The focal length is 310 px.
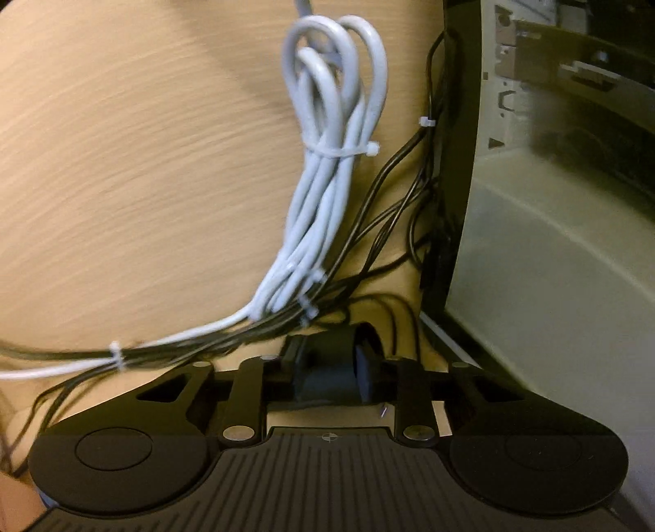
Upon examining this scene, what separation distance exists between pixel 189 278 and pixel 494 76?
20.1cm

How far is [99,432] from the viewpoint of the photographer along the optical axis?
0.048m

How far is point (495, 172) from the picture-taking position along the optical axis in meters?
0.115

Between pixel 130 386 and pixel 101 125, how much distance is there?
164mm

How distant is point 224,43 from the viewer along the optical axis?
120mm

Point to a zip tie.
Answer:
(347, 151)

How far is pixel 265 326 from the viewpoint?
0.581ft

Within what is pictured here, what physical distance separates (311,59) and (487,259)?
122 millimetres

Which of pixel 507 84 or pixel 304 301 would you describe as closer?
pixel 507 84

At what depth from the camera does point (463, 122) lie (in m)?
0.115

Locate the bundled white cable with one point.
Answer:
(327, 172)

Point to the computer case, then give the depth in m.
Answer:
(552, 204), 0.097 m

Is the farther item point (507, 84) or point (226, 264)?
point (226, 264)

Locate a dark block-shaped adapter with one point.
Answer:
(326, 368)

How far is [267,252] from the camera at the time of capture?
20.1 centimetres

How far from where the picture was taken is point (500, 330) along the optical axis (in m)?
0.141

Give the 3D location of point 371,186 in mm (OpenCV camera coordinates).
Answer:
(26, -49, 176)

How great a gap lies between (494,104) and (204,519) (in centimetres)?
15.6

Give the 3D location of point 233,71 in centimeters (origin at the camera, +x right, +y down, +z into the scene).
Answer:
(-5.0, -10.5, 13.1)

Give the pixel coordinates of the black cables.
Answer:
(393, 197)

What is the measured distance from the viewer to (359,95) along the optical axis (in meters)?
0.115
